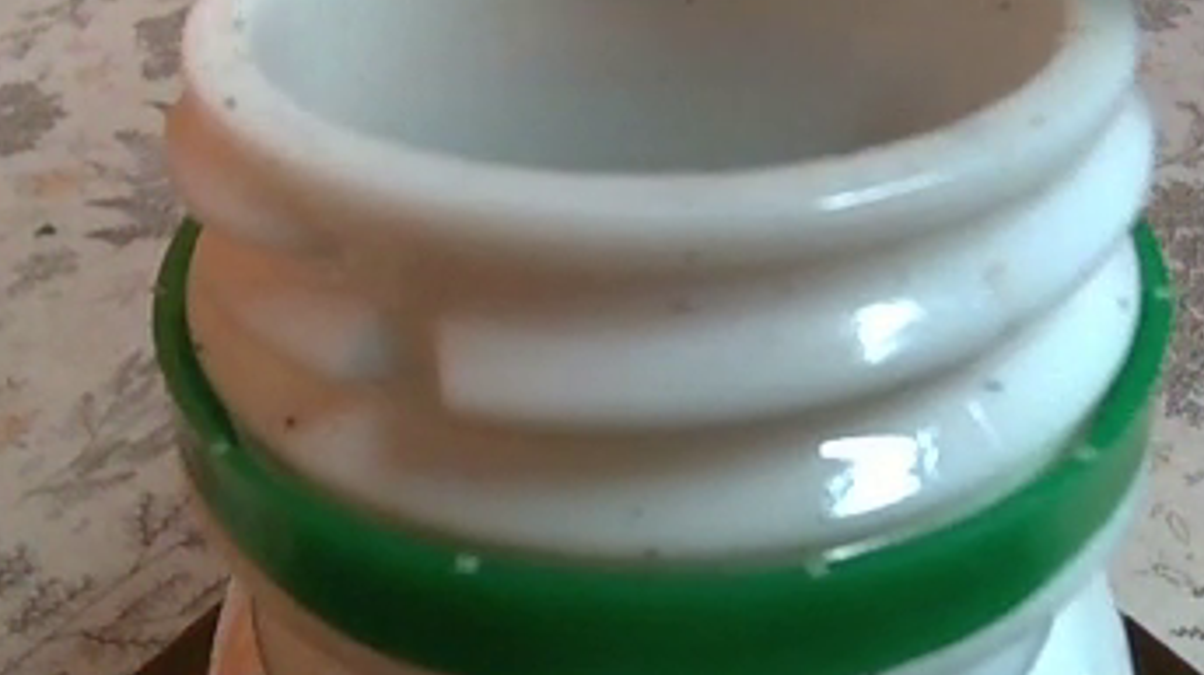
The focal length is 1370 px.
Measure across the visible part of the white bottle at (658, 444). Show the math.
Actual span ≈ 4.8 cm
Edge pixels: (187, 444), (1142, 444)
Span in pixels = 1142 - 187 = 955 px
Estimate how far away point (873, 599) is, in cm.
6.1
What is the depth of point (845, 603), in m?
0.061
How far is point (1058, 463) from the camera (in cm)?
6.6
